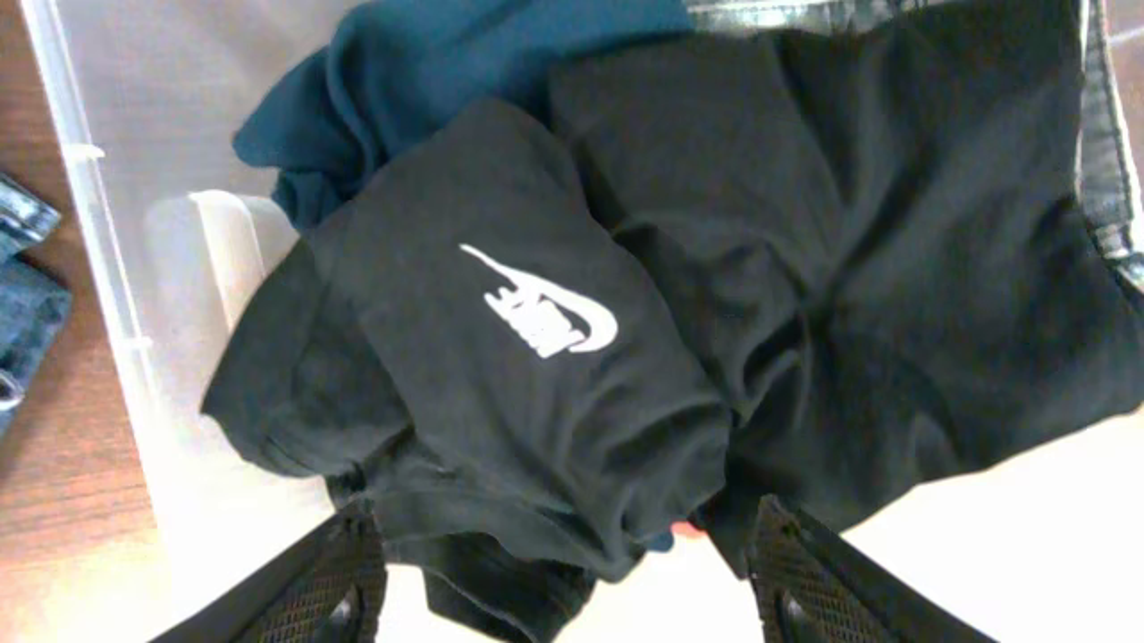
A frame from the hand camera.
Prompt: Is the black Nike garment near (529,429)'s width under 40 cm? Yes or no?
Response: Yes

Prompt: What distance is the dark teal garment near (419,56) from the camera at (centimeters)?
Response: 21.8

